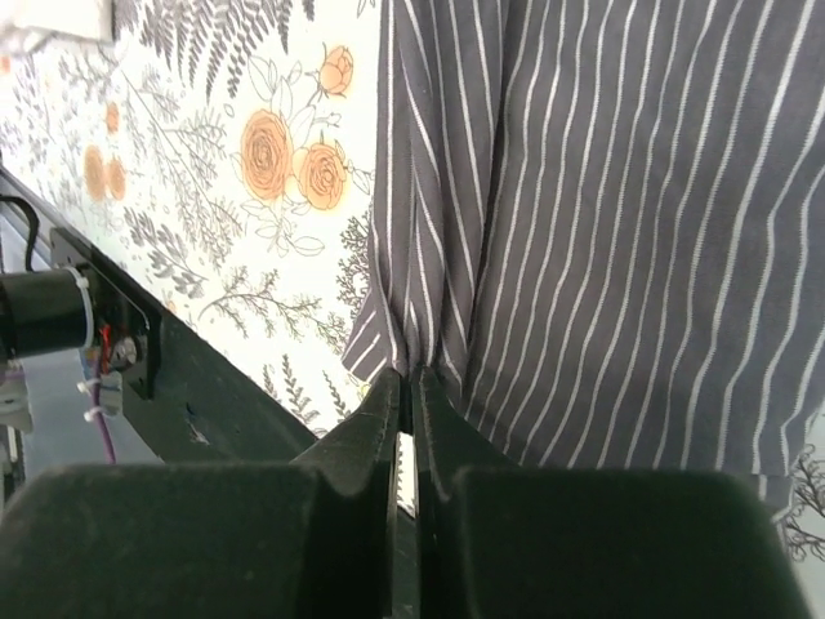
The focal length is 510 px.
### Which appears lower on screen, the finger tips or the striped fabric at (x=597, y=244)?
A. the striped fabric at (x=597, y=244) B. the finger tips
B. the finger tips

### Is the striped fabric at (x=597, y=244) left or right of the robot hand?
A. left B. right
B. right

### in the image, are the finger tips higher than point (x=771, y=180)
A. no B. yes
A. no

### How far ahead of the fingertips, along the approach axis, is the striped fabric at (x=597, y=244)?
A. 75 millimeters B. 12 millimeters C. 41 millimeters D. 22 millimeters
D. 22 millimeters

